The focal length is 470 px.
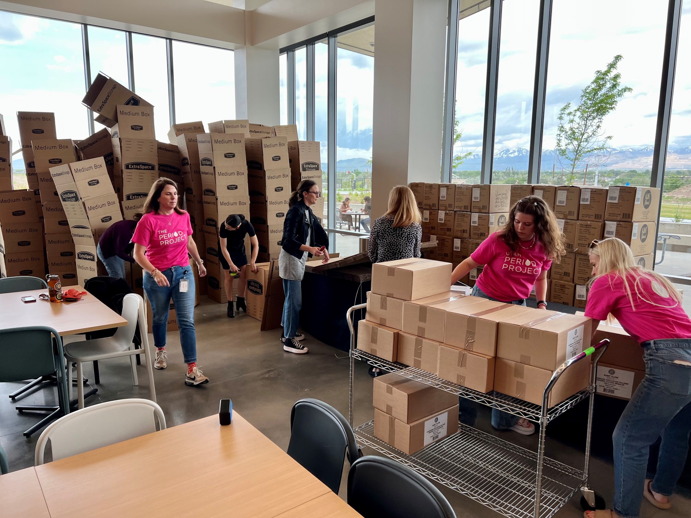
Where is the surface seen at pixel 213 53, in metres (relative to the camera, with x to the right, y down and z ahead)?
(-2.34, -3.63, 8.23)

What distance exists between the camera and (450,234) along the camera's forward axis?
457 centimetres

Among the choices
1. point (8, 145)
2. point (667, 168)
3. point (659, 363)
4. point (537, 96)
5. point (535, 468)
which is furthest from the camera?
point (8, 145)

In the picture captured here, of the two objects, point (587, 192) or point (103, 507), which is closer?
point (103, 507)

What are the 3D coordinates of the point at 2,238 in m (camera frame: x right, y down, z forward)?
(-4.31, -0.25, 5.86)

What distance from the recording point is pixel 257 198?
6.53 meters

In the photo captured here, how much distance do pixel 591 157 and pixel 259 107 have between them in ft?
18.7

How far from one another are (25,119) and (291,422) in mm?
6113

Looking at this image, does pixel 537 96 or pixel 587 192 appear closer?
pixel 587 192

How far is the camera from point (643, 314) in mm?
2045

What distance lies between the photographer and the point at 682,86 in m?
3.77

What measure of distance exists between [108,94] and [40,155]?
1.19 m

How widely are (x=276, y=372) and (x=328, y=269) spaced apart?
1.02 meters

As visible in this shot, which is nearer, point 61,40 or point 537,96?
point 537,96

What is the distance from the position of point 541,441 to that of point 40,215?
6.39 metres

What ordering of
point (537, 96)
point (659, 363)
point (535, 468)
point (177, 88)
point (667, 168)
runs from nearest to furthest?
point (659, 363)
point (535, 468)
point (667, 168)
point (537, 96)
point (177, 88)

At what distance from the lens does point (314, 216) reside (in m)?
4.39

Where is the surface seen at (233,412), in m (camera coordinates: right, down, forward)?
(-0.43, 0.59, 1.79)

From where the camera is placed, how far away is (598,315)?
83.7 inches

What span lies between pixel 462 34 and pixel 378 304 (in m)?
4.21

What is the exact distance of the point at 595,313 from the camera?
2.13 m

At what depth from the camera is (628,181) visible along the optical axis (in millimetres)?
4125

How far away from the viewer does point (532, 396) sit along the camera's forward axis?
198cm
